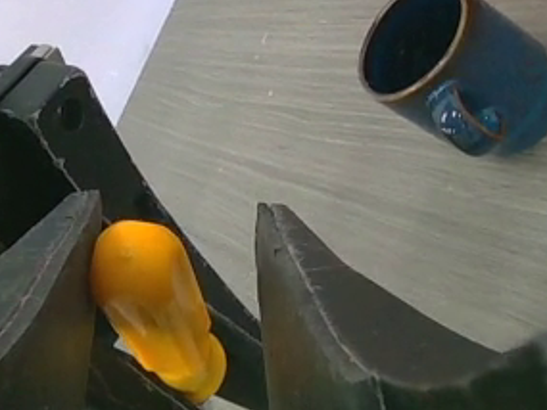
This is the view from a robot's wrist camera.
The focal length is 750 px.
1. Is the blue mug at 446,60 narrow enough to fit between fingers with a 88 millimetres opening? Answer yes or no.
Yes
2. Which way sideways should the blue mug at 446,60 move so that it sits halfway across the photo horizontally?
Left
